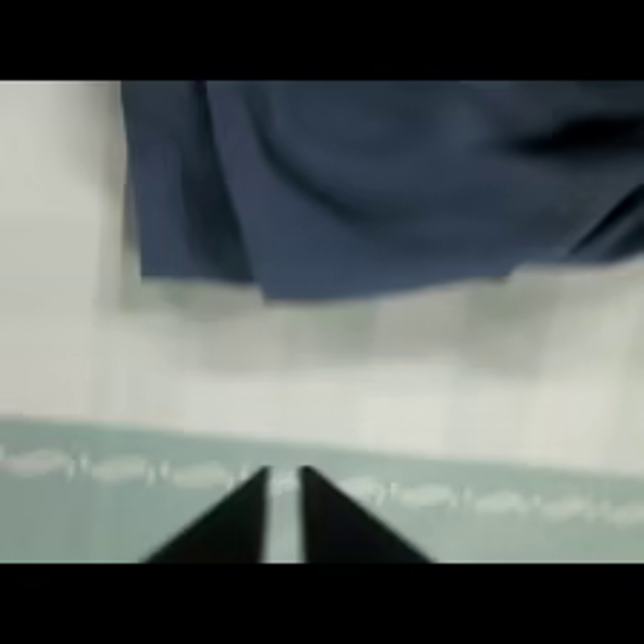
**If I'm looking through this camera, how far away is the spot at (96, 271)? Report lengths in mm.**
280 millimeters.

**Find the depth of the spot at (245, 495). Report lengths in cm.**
16.9 centimeters.

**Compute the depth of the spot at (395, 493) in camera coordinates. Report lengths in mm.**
321 millimeters.

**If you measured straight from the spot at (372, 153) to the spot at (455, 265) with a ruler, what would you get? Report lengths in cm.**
5.9 centimeters.

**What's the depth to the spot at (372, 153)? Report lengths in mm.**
276 millimeters.

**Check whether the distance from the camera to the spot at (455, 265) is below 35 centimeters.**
Yes.

